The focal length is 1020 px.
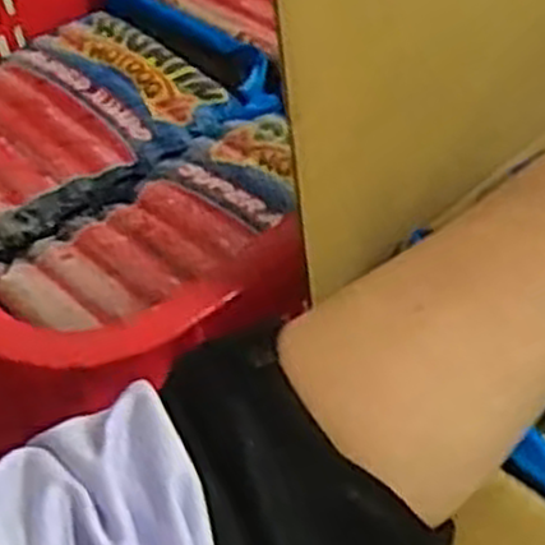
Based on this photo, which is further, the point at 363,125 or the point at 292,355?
the point at 363,125

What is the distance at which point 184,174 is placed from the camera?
557 mm

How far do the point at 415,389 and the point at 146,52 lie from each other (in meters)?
0.427

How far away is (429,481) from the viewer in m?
0.290

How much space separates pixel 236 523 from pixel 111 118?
0.368 m

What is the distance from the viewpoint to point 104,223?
1.741 ft

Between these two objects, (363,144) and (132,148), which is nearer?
(363,144)

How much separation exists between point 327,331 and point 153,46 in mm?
411

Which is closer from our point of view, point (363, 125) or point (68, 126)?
point (363, 125)

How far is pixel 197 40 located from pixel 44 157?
0.462ft

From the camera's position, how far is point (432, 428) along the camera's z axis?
0.284 m

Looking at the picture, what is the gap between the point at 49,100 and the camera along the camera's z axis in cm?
61.9

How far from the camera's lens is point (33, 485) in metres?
0.270

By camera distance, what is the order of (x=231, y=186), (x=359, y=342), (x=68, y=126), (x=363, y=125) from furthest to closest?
1. (x=68, y=126)
2. (x=231, y=186)
3. (x=363, y=125)
4. (x=359, y=342)

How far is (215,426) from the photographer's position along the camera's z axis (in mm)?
278

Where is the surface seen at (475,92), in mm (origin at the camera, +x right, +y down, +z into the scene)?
(80, -71, 405)

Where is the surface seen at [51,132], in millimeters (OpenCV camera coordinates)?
(-127, -81, 596)

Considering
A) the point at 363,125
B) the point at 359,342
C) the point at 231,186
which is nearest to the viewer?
the point at 359,342

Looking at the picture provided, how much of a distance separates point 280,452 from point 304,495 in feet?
0.046

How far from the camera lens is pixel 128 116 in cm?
60.3

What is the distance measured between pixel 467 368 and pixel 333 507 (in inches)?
2.09

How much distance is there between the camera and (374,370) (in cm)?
28.5

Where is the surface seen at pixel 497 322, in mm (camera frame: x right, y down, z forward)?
(61, 14, 278)
